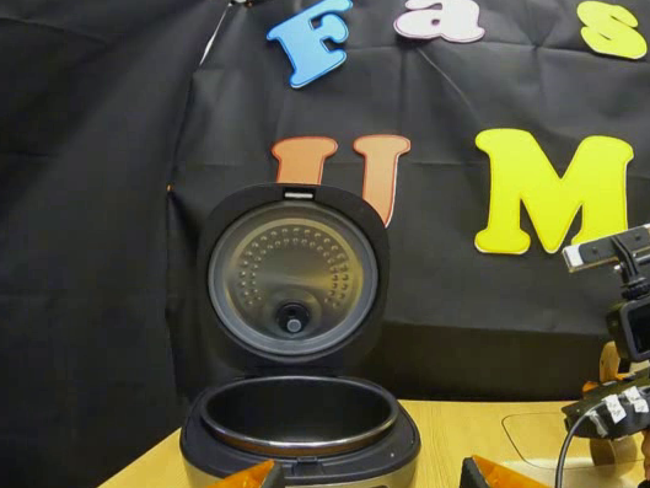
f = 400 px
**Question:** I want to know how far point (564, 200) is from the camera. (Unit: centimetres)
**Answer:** Approximately 63.0 centimetres.

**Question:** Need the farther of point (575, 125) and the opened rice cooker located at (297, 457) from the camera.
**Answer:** The more distant is point (575, 125).

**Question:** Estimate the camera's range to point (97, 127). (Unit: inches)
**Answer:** Around 30.9 inches.

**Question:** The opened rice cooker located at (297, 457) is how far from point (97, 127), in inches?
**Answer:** Straight line: 35.9 inches.

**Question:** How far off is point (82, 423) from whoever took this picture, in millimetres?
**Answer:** Roughly 686 millimetres from the viewpoint.

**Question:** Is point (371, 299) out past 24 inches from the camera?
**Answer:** No

